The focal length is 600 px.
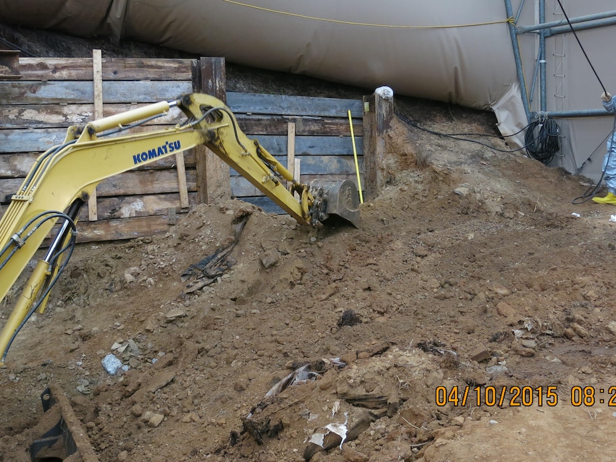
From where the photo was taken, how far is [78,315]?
5.75 m

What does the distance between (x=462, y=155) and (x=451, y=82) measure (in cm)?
117

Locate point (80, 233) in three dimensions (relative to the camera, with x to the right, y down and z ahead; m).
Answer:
(-2.44, 0.02, 6.29)

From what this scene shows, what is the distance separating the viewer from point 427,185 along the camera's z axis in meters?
7.96

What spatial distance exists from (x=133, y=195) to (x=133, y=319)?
1.69 m

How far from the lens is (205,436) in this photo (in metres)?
3.68

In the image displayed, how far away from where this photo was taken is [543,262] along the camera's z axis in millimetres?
5508

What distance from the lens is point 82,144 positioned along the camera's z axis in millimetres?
3643

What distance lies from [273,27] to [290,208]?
3.25 m

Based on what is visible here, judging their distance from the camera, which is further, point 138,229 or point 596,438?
point 138,229

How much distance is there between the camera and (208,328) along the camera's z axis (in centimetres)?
501

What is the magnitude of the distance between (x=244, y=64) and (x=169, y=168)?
7.77 feet

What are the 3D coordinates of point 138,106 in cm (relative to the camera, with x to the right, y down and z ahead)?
(-190, -140, 663)

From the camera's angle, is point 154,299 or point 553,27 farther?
point 553,27

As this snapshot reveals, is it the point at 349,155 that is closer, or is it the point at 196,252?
the point at 196,252

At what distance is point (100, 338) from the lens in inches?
207

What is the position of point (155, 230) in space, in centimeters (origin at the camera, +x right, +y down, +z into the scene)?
(-172, 0, 662)

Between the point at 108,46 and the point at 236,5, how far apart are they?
5.97ft

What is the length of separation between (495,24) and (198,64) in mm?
4775

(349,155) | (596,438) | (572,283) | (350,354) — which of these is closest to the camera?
(596,438)

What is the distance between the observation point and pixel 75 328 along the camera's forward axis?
5532 millimetres

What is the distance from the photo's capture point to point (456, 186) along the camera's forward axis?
302 inches

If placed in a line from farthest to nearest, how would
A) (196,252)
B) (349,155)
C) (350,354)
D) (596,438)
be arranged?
(349,155)
(196,252)
(350,354)
(596,438)
